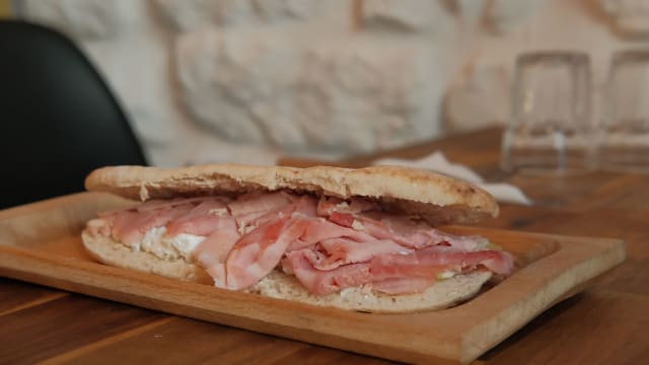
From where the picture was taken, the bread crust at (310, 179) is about 85.7 centimeters away.
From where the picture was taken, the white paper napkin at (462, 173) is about 126.7 centimeters away.
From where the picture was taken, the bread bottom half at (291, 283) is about 84.5 centimeters away.
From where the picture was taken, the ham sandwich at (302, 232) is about 86.1 centimeters away.
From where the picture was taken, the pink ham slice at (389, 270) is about 83.0 centimeters away.
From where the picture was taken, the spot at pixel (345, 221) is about 86.6 centimeters away.
